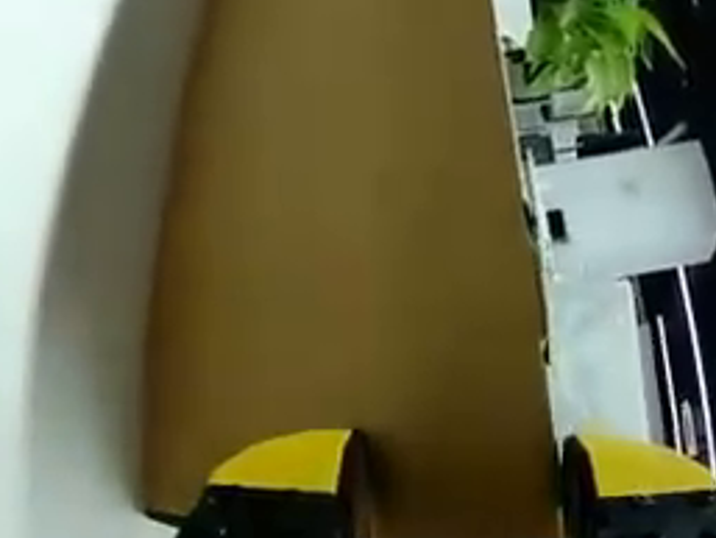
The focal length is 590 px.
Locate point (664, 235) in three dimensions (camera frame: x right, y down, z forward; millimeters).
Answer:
(3072, -264, 5353)

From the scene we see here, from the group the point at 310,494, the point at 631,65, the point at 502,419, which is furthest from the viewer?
the point at 631,65

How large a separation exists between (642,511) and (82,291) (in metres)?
0.137

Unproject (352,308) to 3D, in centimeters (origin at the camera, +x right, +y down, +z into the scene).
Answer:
(-0.1, 0.9, 14.2)

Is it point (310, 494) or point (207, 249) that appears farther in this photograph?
point (207, 249)

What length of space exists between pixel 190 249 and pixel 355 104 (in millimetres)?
64

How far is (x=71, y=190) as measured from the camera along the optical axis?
0.472 ft

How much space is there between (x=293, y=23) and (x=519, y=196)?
0.334 feet

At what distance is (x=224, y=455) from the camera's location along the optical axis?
0.474ft

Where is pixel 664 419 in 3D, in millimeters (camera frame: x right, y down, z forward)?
(3203, 1746, 5588)

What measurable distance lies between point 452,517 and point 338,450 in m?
0.031

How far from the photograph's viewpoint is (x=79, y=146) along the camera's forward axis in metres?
0.147

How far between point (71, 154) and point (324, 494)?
0.110m

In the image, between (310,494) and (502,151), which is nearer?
(310,494)

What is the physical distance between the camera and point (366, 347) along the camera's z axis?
13.7 centimetres

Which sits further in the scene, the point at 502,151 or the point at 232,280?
the point at 232,280

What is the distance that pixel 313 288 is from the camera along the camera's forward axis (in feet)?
0.487

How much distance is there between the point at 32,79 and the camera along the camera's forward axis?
13.0 centimetres

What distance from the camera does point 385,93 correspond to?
0.159 metres

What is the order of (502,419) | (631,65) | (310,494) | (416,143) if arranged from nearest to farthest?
(310,494), (502,419), (416,143), (631,65)

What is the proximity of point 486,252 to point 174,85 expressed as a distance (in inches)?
4.88

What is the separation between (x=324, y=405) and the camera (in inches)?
5.40

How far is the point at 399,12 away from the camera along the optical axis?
167mm
